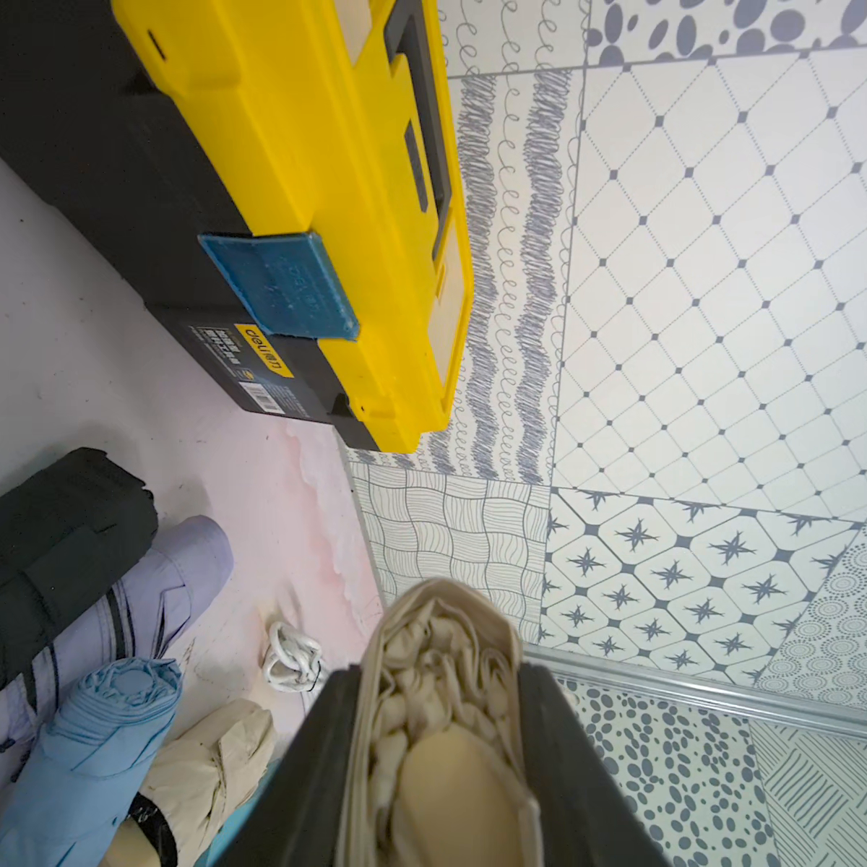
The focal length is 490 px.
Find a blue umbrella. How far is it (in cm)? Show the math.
Location: (98, 745)
Endpoints: (35, 743), (135, 792)
Size in pixels = sqrt((135 - 35)^2 + (792 - 743)^2) = 111 px
Physical size ≈ 5.2 cm
Distance from the camera = focal length * physical size / size in pixels = 490 * 5.2 / 111 = 23.0 cm
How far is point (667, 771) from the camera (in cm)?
73.2
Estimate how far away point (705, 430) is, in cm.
51.7
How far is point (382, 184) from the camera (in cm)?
21.6
